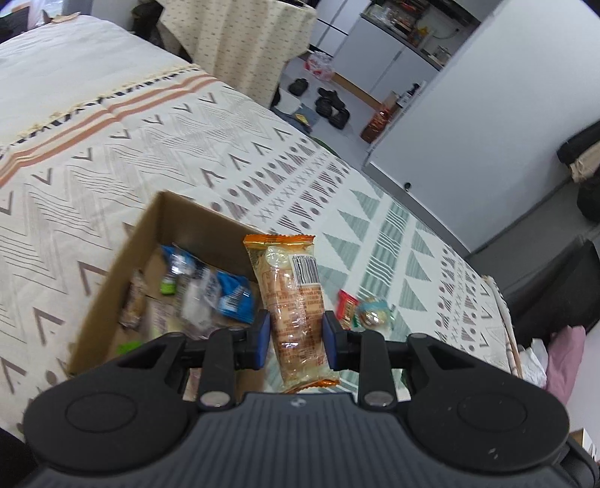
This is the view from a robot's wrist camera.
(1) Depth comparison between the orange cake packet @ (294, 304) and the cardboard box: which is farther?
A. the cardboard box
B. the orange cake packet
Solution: A
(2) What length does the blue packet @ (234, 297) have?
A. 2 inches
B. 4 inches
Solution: A
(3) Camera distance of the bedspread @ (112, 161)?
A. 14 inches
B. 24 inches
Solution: A
